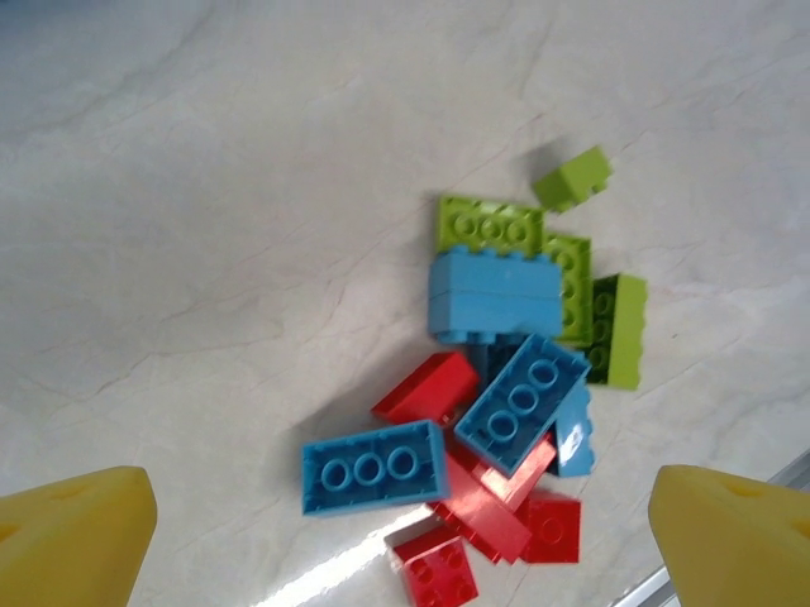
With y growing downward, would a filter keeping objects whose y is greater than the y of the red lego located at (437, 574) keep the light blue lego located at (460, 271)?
no
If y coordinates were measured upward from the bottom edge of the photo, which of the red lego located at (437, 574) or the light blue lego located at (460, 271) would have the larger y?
the light blue lego
